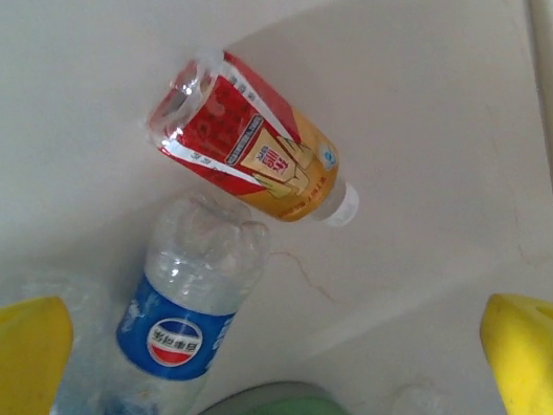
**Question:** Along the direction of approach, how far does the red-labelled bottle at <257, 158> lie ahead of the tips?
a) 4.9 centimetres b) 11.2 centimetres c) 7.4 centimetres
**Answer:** b

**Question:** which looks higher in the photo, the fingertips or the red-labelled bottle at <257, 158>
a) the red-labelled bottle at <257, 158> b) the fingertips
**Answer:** a

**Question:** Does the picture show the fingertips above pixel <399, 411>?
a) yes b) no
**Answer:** a

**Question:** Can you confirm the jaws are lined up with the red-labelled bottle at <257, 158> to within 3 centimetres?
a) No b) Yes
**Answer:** b

